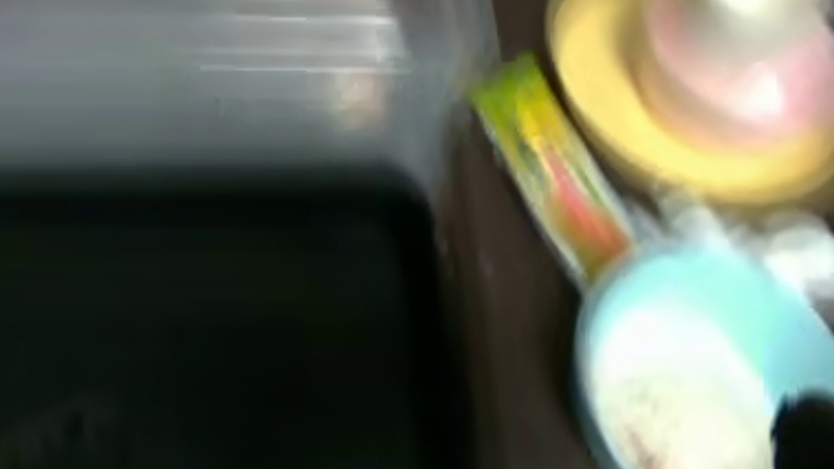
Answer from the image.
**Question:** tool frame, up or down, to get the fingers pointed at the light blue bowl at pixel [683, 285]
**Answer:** down

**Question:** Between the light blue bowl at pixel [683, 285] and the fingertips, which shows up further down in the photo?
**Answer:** the fingertips

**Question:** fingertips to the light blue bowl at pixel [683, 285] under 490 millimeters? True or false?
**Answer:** true

